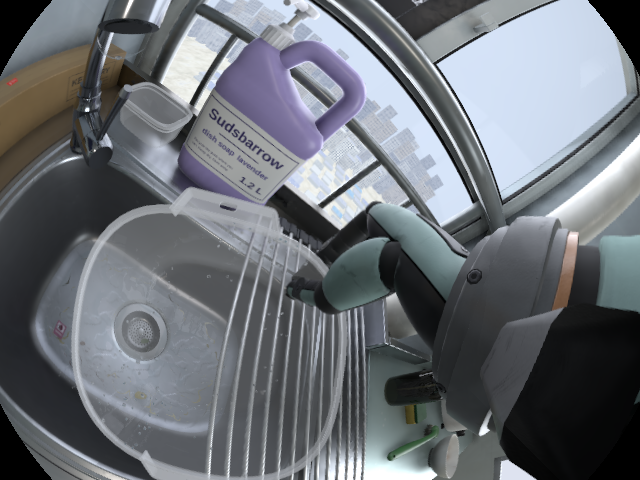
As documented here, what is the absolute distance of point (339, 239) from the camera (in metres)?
0.129

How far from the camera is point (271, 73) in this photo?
0.602 ft

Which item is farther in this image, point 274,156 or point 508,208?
point 508,208

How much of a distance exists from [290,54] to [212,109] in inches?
4.44

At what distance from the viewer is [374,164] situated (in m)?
0.432

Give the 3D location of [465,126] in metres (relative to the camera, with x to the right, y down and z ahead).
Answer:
(0.270, -0.210, 0.299)

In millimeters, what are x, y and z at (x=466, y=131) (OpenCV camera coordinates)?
(274, -203, 304)

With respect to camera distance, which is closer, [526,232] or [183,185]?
[526,232]

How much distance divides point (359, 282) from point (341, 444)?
0.348 m

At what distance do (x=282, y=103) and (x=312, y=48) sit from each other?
2.92 inches

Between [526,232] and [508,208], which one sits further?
[508,208]

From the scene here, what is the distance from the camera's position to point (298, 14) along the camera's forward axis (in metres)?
0.143

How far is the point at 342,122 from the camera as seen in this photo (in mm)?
234

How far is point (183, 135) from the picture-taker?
0.308m

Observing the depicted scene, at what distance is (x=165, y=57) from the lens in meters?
0.258

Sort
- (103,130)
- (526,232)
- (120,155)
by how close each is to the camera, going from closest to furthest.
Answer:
(526,232) → (103,130) → (120,155)

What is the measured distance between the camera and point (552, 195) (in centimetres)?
38.1

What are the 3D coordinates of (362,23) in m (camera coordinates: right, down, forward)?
(0.067, -0.341, 0.214)

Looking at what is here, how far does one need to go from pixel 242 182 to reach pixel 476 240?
2.226ft

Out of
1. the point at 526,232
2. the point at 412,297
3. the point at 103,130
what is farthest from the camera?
the point at 103,130

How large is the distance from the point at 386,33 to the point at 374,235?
347 mm

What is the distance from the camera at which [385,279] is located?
77 millimetres

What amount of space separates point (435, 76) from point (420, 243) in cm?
36.4
